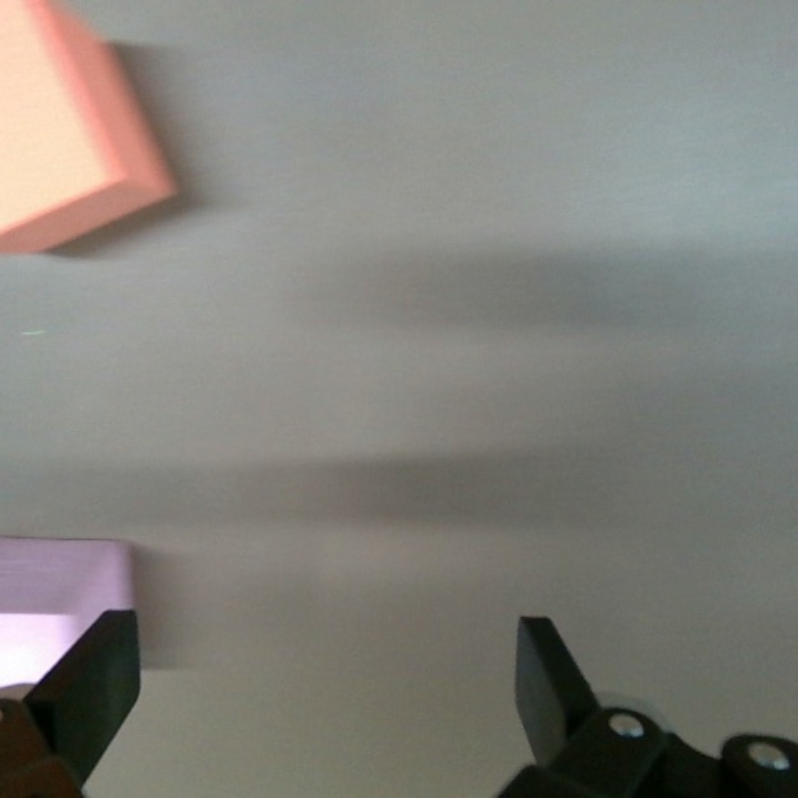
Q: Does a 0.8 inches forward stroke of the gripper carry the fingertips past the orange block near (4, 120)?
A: no
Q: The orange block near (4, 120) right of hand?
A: no
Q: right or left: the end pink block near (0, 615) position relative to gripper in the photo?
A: left
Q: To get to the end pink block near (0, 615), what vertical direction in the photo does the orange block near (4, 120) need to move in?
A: down
